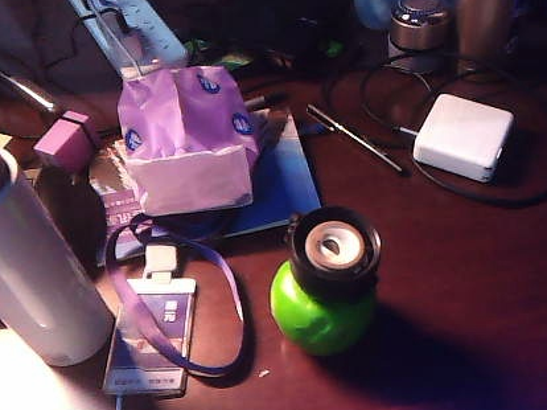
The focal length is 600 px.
Operator: Do you know how wide the white charger at (461, 138) is?
Robot: Approx. 79 mm.
Operator: Say which is nearer to the lens: the white charger at (461, 138) or the purple strap.
Robot: The purple strap.
